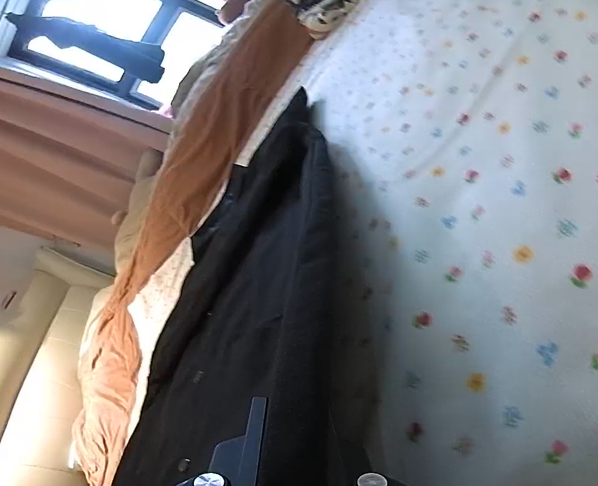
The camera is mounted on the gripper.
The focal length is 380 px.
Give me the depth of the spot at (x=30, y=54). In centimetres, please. around 181.9 centimetres
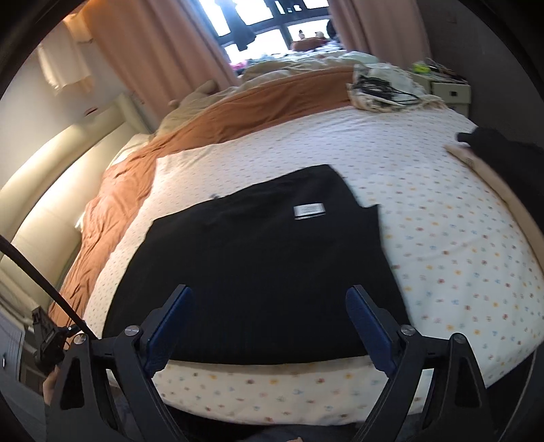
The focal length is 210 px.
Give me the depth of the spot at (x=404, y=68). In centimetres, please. around 106.7 centimetres
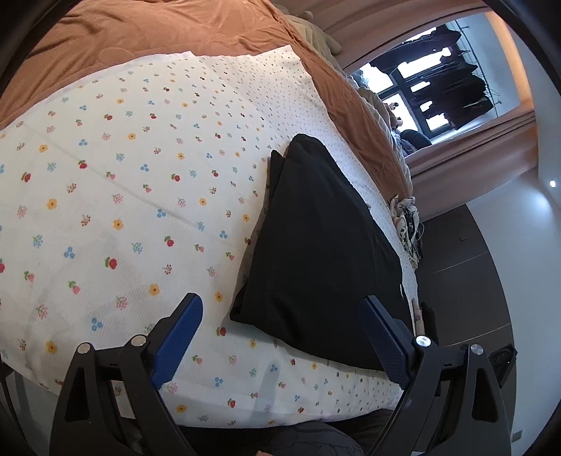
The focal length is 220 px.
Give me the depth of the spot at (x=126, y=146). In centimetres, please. around 12.1 centimetres
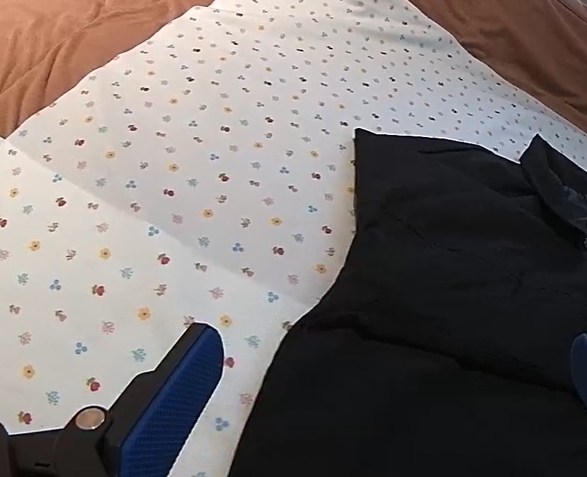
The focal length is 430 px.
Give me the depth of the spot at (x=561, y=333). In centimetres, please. around 26.9 centimetres
